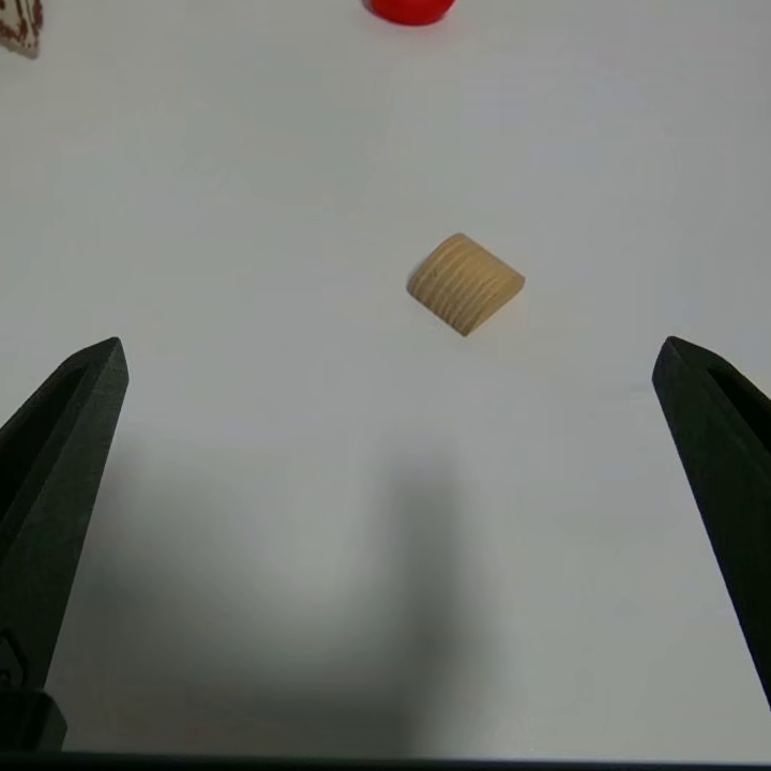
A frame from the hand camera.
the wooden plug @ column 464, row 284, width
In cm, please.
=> 3.3
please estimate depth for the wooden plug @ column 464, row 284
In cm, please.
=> 25.7
